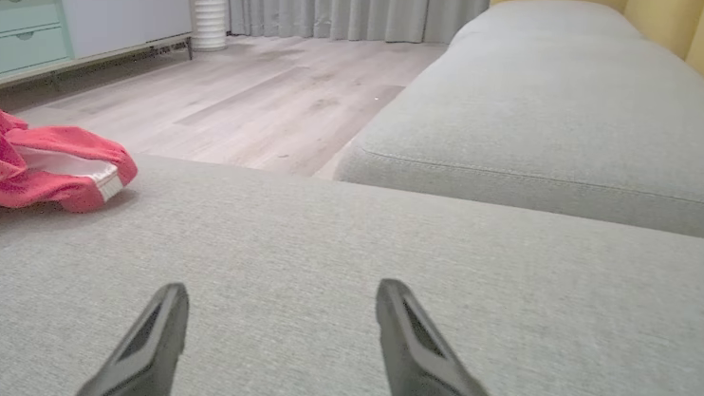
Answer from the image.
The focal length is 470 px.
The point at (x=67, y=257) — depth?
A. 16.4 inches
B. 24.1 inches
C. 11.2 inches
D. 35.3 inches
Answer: C.
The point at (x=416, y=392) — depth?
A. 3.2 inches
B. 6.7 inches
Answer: A.
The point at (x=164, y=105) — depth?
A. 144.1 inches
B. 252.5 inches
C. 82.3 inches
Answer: C.
